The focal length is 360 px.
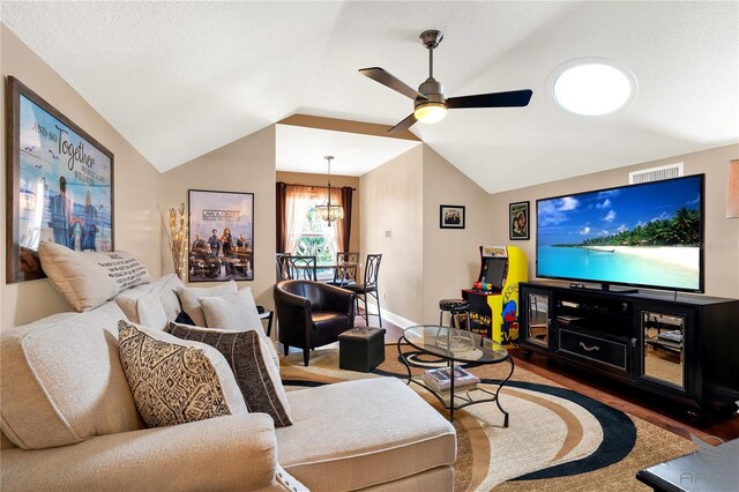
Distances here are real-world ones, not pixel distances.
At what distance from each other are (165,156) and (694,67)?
13.1 ft

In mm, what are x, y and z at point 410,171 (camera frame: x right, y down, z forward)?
(575, -1045, 4988)

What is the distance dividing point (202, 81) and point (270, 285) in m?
2.35

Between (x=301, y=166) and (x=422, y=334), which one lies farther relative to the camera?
(x=301, y=166)

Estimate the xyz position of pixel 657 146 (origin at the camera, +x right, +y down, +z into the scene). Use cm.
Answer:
(237, -82, 292)

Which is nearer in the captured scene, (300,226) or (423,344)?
(423,344)

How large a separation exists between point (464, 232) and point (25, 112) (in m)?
4.42

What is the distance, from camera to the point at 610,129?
118 inches

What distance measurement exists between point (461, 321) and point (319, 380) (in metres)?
2.22

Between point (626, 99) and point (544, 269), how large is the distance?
5.93 feet

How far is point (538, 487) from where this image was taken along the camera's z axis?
1.71 meters

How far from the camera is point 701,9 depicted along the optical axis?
193 cm

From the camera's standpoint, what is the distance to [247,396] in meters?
1.27

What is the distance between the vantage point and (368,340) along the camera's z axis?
10.6 ft

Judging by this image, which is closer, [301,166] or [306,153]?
[306,153]

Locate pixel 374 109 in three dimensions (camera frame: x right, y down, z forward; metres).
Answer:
(0.06, -1.49, 3.87)

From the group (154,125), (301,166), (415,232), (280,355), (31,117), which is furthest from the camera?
(301,166)

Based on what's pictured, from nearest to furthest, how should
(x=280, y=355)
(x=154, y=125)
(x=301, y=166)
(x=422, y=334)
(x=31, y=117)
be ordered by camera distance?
(x=31, y=117) → (x=154, y=125) → (x=422, y=334) → (x=280, y=355) → (x=301, y=166)

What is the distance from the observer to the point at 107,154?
6.86 feet

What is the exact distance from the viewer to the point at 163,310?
1.78 metres

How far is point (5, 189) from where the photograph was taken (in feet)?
3.76

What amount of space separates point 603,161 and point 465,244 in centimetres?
192

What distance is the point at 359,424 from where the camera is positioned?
1382 millimetres
